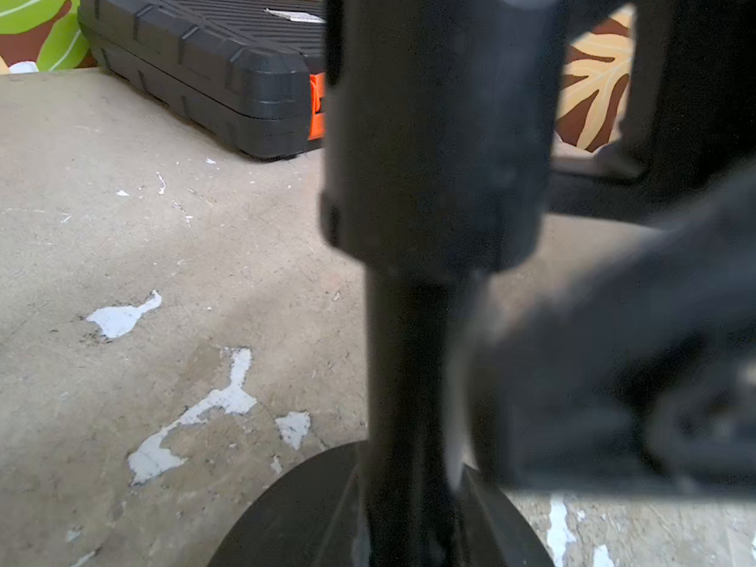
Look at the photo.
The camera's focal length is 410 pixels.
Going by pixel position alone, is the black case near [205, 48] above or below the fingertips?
above

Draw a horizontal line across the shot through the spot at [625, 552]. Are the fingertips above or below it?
above

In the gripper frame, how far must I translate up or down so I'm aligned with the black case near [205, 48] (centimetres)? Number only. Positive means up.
8.2

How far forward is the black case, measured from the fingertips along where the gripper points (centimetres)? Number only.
28.2

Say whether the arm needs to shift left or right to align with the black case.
left

